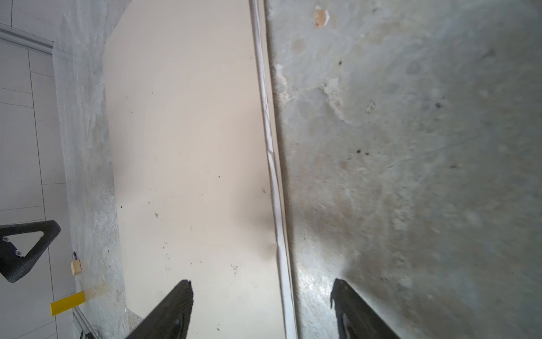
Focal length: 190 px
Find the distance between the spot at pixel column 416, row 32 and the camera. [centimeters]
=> 8.1 centimeters
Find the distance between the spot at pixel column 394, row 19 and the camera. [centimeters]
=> 8.5 centimeters
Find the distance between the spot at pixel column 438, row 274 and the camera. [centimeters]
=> 8.1 centimeters
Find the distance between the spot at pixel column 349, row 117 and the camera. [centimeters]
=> 9.8 centimeters
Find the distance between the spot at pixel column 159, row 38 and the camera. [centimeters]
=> 19.2 centimeters
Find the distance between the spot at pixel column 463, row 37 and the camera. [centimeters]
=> 7.3 centimeters
